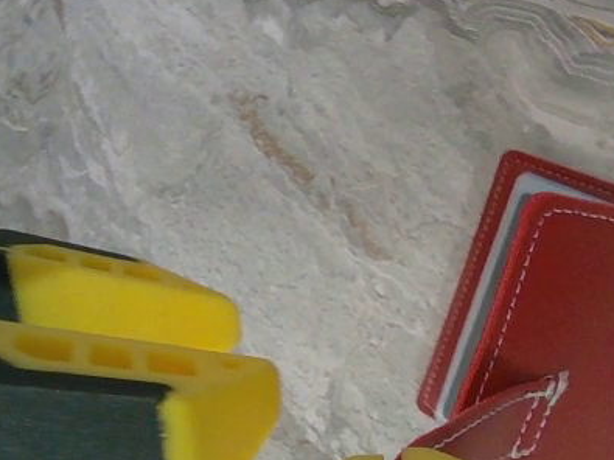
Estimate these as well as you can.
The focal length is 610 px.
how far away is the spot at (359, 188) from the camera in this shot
25.6 cm.
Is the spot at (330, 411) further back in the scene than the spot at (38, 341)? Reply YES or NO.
YES.
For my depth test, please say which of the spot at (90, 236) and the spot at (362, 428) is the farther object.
The spot at (90, 236).
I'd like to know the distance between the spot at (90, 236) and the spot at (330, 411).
21.0 cm.
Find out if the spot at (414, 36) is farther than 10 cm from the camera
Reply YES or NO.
YES.
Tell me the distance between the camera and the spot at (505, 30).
21.3 cm.
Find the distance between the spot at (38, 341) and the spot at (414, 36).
18.1 cm.
